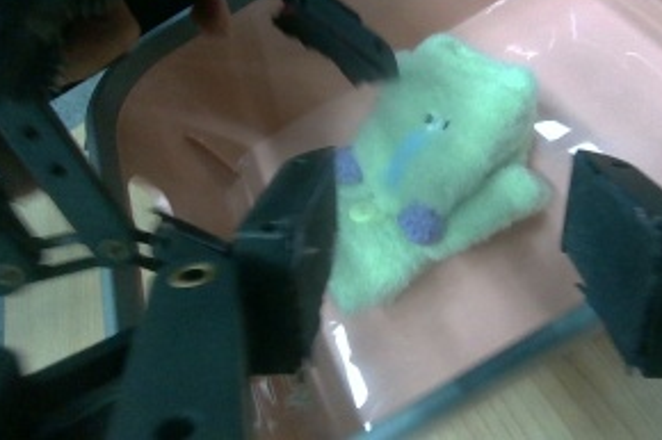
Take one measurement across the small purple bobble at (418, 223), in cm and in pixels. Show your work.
Real size ≈ 1.6 cm
Endpoints: (403, 213), (439, 237)
Size in the image = √((439 - 403)² + (237 - 213)²) = 43 px
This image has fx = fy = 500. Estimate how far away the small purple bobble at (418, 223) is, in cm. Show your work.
Depth = focal length × real size / size in the image = 500 × 1.6 / 43 = 18.6 cm
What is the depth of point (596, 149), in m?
0.223
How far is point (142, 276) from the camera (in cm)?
16.9
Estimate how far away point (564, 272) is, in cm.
20.0
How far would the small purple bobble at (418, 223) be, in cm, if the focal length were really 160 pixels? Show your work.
Depth = focal length × real size / size in the image = 160 × 1.6 / 43 = 6.0 cm
